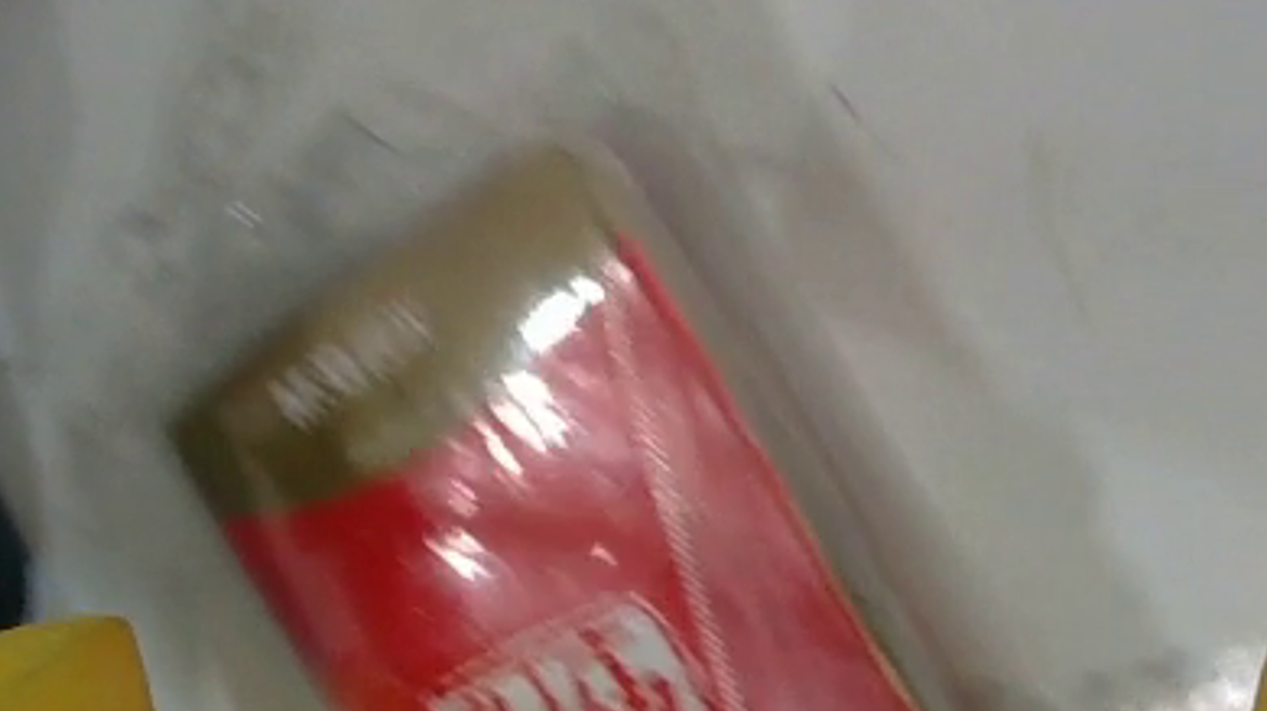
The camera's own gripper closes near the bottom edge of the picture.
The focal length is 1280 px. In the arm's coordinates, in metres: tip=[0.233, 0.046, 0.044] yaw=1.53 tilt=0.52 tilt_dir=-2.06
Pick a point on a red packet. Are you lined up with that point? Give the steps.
Red packet: at (488, 478)
Spot straight below the gripper: (870, 504)
Gap right in the picture ≈ -0.039 m
Gap up in the picture ≈ -0.003 m
Picture right, in the arm's axes = (cos(yaw), sin(yaw)) = (cos(1.53), sin(1.53)) = (0.041, 0.999)
Picture up, in the arm's axes = (-sin(yaw), cos(yaw)) = (-0.999, 0.041)
Move = gap right · picture right + gap up · picture up = -0.039 · (0.041, 0.999) + (-0.003) · (-0.999, 0.041) = (0.001, -0.039) m
Goal = tip + move = (0.233, 0.046) + (0.001, -0.039) = (0.234, 0.007) m
Length of the move = √(0.001² + (-0.039)²) = 0.039 m
Lined up (within 0.02 m)? 0.039 ≥ 0.02, so no
